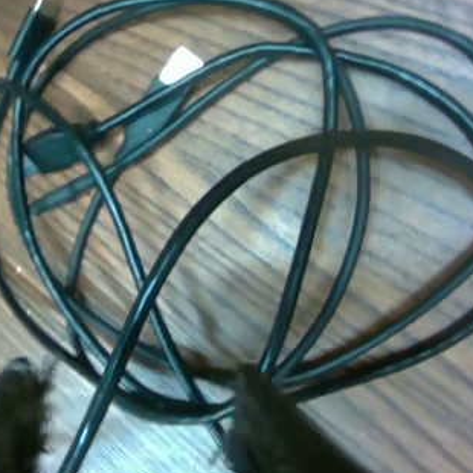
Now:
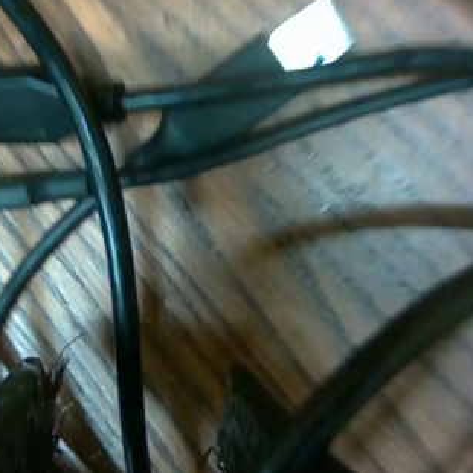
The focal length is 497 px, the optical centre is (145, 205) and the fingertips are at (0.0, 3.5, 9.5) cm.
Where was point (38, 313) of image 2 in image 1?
[95, 256]
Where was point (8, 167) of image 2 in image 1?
[60, 181]
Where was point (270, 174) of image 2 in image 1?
[188, 142]
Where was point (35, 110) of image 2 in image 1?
[60, 146]
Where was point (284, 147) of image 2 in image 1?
[190, 125]
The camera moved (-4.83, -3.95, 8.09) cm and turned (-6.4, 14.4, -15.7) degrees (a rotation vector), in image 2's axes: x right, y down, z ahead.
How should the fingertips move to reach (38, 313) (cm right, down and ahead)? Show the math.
Same point in image 1: (95, 256)
Lens distortion: small
Without the rotation = (95, 256) rotated by (6.4, -14.4, 15.7) degrees = (-41, 168)
Disparity in y = 168 - 313 = -145 px
Pixels from centre = 168 - 205 = -37 px
Depth = (focal length · move down - pixels from centre · move ahead) / disparity = (497 · (-3.95) - (-37) · 8.09) / (-145) = (-1963.15 - (-299.33)) / (-145) = -1663.82 / (-145) = 11.5 cm
Right of the camera = (x - centre x) · depth / focal length = (38 - 145) · 11.5 / 497 = -2.5 cm
Down from the camera = (y - centre y) · depth / focal length = (313 - 205) · 11.5 / 497 = 2.5 cm
Offset = (right, down, depth) - fingertips = (-2.5, 2.5, 11.5) - (0.0, 3.5, 9.5) = (-2.5, -1.0, 2.0) cm
Between the fingers? no
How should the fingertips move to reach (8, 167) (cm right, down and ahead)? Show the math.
Same point in image 1: (60, 181)
Lens distortion: small
Without the rotation = (60, 181) rotated by (6.4, -14.4, 15.7) degrees = (-59, 79)
Disparity in y = 79 - 167 = -88 px
Pixels from centre = 79 - 205 = -126 px
Depth = (focal length · move down - pixels from centre · move ahead) / disparity = (497 · (-3.95) - (-126) · 8.09) / (-88) = (-1963.15 - (-1019.34)) / (-88) = -943.81 / (-88) = 10.7 cm
Right of the camera = (x - centre x) · depth / focal length = (8 - 145) · 10.7 / 497 = -2.9 cm
Down from the camera = (y - centre y) · depth / focal length = (167 - 205) · 10.7 / 497 = -0.8 cm
Offset = (right, down, depth) - fingertips = (-2.9, -0.8, 10.7) - (0.0, 3.5, 9.5) = (-2.9, -4.3, 1.2) cm
Between the fingers? no
